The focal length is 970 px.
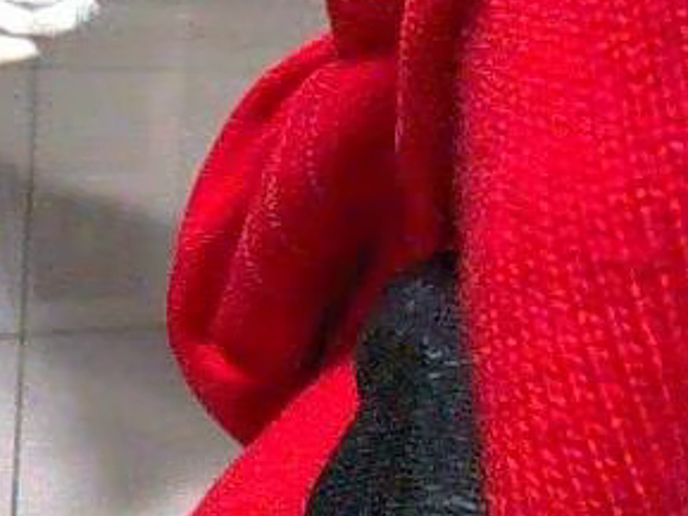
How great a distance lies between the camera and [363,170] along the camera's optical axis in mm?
107

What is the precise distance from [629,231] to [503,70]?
1.4cm

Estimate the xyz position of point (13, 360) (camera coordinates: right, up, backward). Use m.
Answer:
(-0.331, -0.103, -1.023)

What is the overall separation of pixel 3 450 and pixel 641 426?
3.193 ft

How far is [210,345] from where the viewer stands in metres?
0.147

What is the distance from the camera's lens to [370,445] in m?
0.066

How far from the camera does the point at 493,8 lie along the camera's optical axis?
0.063m

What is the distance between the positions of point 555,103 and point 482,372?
17mm

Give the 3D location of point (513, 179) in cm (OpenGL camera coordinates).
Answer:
(1.0, 0.5, -5.9)

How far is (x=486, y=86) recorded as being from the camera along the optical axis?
6.3 centimetres

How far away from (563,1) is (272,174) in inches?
2.51

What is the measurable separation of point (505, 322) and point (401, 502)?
13 millimetres

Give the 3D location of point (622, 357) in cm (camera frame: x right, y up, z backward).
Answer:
(1.6, -0.6, -5.4)

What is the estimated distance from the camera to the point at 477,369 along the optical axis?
0.203ft

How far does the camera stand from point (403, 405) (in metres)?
0.066

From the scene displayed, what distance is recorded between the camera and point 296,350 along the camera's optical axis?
13.9 centimetres

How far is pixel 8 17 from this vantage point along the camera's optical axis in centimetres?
42.1
